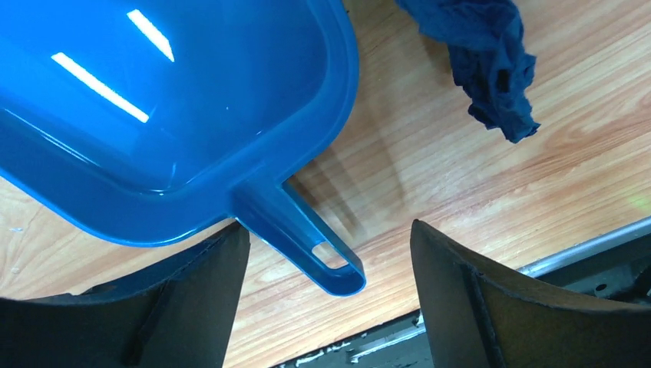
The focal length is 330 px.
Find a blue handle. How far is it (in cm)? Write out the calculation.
Location: (272, 210)
Edge pixels: (285, 254), (317, 215)
Size in pixels = sqrt((317 - 285)^2 + (254 - 215)^2) = 50 px
True size: about 2.0 cm
Distance = focal length * true size / size in pixels = 330 * 2.0 / 50 = 13.2 cm
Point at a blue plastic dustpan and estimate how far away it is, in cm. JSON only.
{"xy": [175, 101], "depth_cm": 11.6}
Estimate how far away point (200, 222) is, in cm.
12.6
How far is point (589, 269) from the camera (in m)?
0.182
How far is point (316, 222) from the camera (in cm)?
13.8
